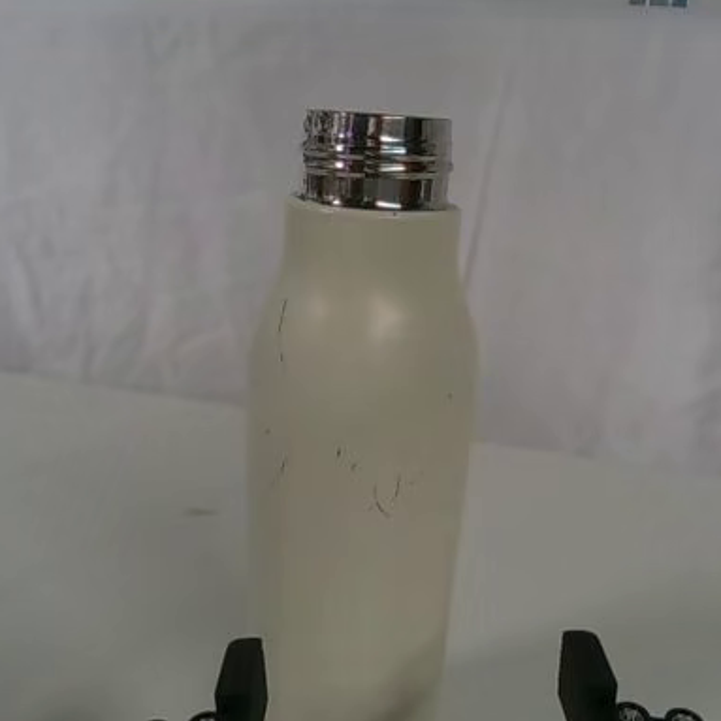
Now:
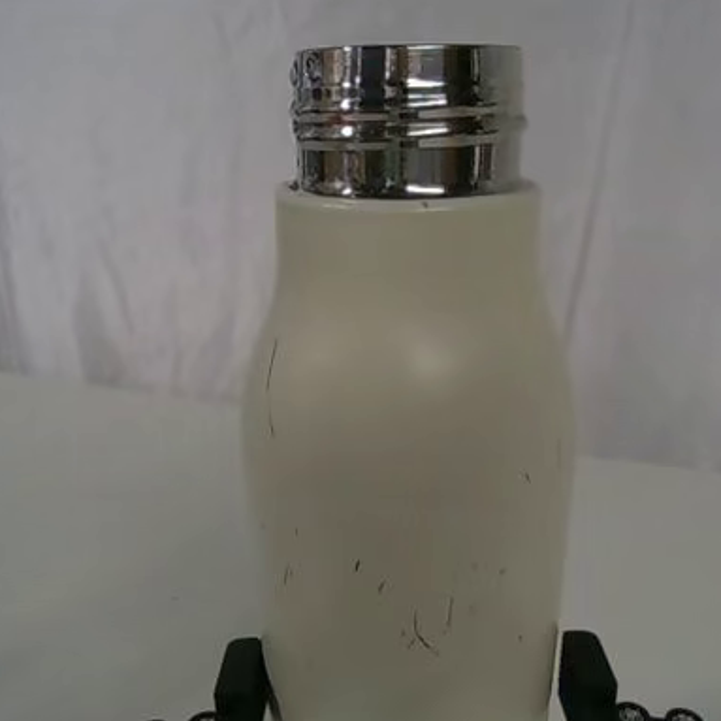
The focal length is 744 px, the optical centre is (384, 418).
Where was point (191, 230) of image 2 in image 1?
[109, 229]
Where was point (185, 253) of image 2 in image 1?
[102, 250]
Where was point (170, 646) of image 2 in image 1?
[115, 590]
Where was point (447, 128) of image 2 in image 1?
[404, 168]
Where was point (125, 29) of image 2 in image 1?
[53, 36]
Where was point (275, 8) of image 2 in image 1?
[202, 33]
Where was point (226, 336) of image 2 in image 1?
[140, 330]
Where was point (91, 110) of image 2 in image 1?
[13, 108]
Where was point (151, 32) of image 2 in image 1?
[79, 42]
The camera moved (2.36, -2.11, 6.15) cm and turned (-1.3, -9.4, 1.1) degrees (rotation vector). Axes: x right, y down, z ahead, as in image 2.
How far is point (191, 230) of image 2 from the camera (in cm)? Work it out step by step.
Match in image 1: (109, 229)
Lens distortion: small
Without the rotation = (109, 229) rotated by (1.3, 9.4, -1.1) degrees = (236, 224)
Shift in x = 236 - 191 = 45 px
Pixels from centre = 236 - 384 = -148 px
Depth = (focal length * move right - pixels from centre * move ahead) / shift = (744 * 2.36 - (-148) * 6.15) / 45 = (1755.84 - (-910.2)) / 45 = 2666.04 / 45 = 59.2 cm
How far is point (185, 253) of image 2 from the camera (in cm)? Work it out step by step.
Match in image 1: (102, 250)
Lens distortion: small
Without the rotation = (102, 250) rotated by (1.3, 9.4, -1.1) degrees = (230, 245)
Shift in x = 230 - 185 = 45 px
Pixels from centre = 230 - 384 = -154 px
Depth = (focal length * move right - pixels from centre * move ahead) / shift = (744 * 2.36 - (-154) * 6.15) / 45 = (1755.84 - (-947.1)) / 45 = 2702.94 / 45 = 60.1 cm
